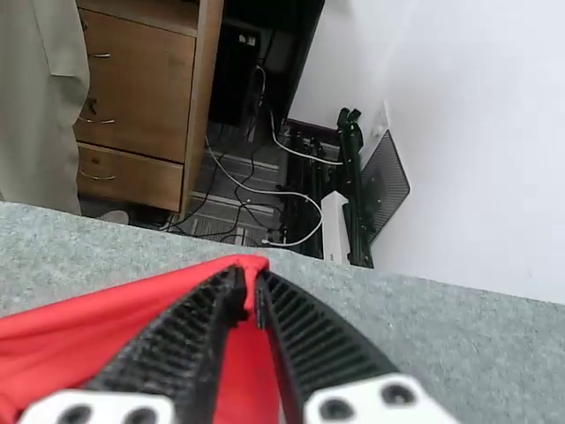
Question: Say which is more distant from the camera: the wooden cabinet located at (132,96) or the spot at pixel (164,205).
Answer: That's the spot at pixel (164,205).

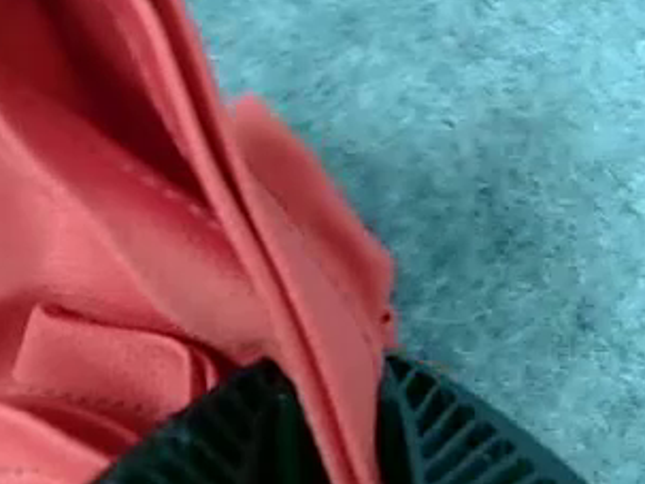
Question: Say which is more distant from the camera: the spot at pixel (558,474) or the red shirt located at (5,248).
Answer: That's the red shirt located at (5,248).

